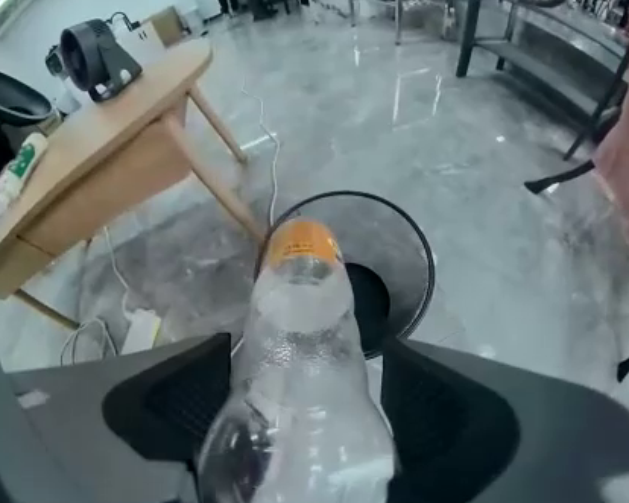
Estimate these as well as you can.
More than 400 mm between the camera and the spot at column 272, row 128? yes
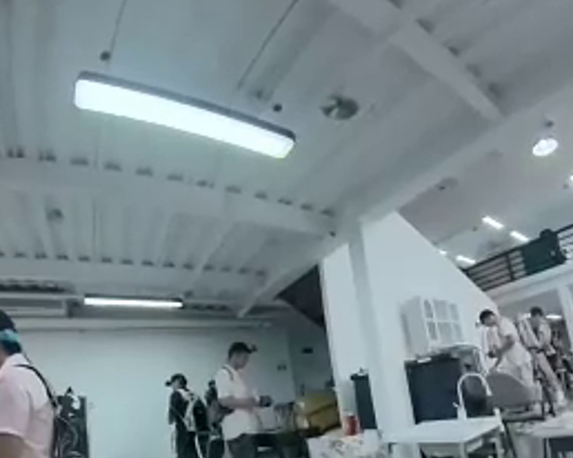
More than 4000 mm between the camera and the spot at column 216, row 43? no
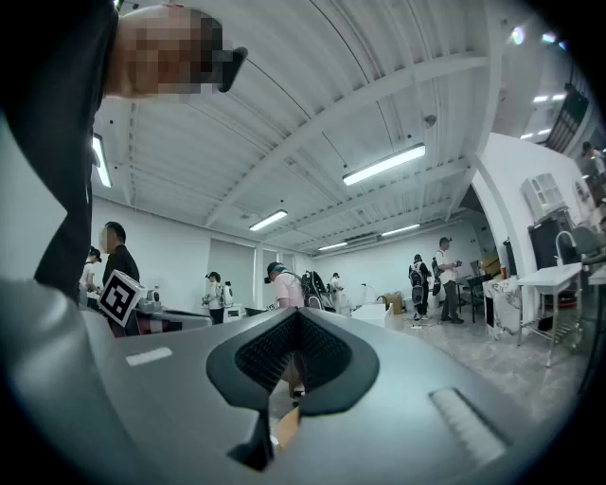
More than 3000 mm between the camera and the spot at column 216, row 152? no
